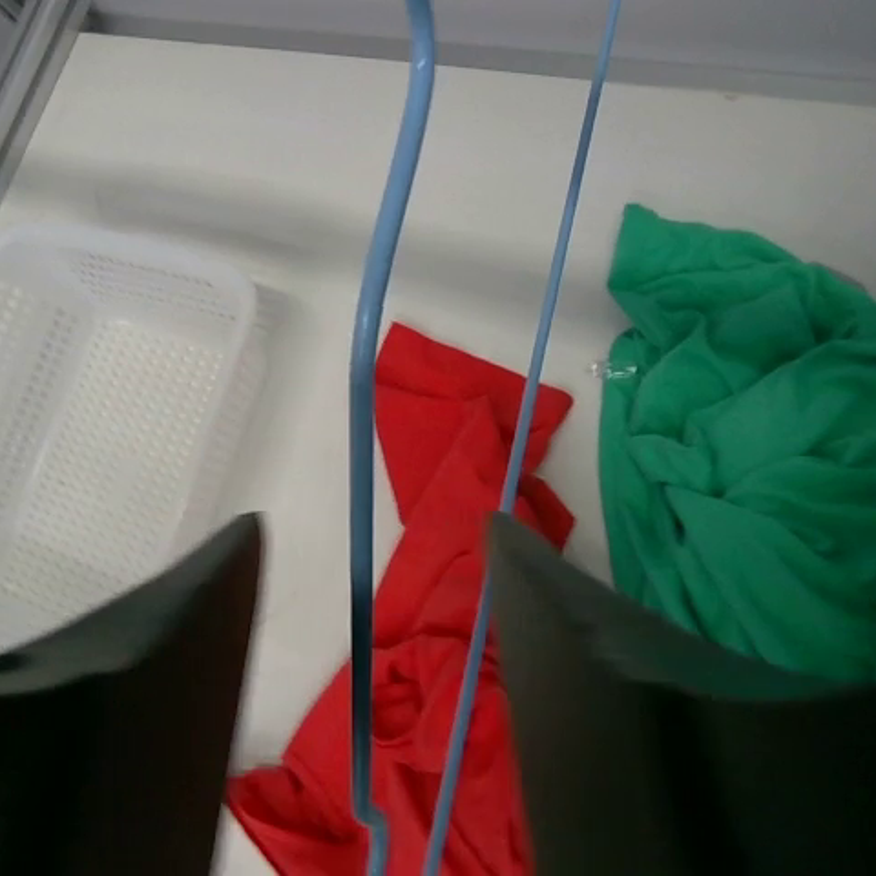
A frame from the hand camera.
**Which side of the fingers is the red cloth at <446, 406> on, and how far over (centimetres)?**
5.0 cm right

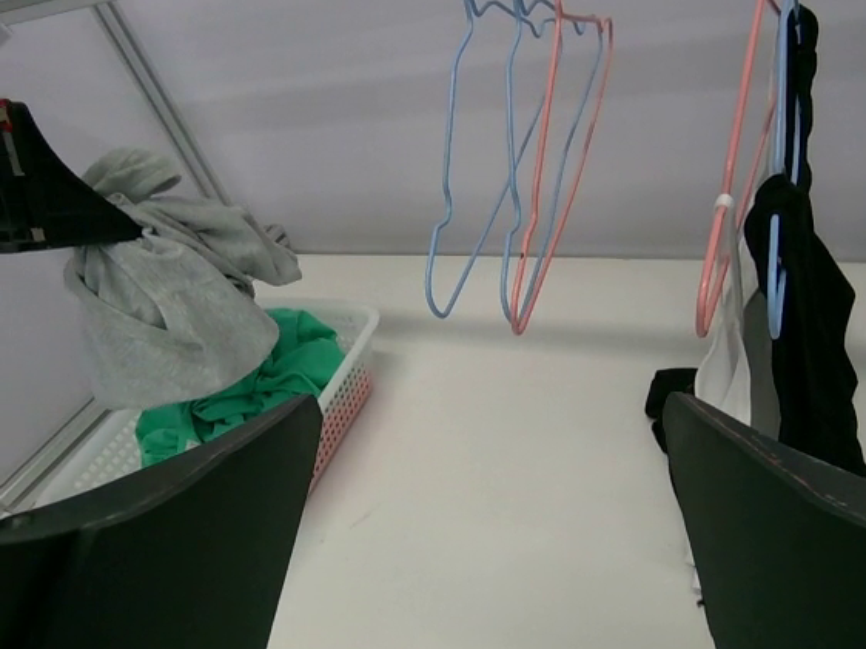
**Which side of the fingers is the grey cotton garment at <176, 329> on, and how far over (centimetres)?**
25.4 cm left

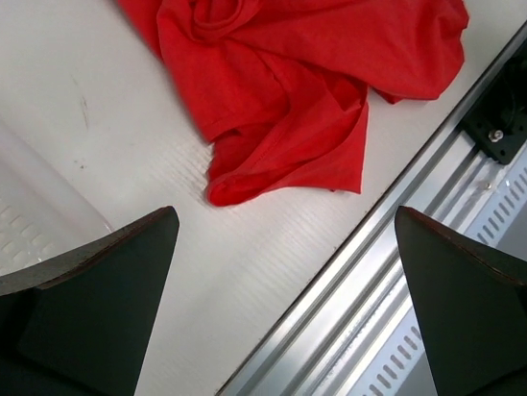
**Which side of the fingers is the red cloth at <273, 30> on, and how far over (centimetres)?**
1.2 cm left

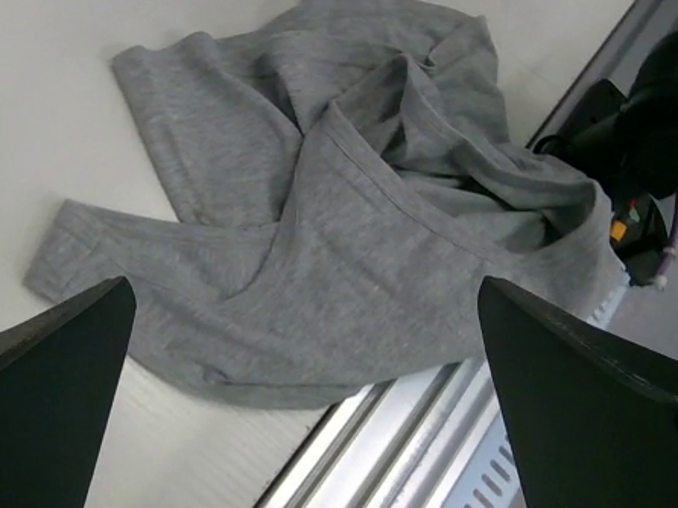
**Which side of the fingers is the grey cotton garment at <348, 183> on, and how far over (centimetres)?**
2.4 cm right

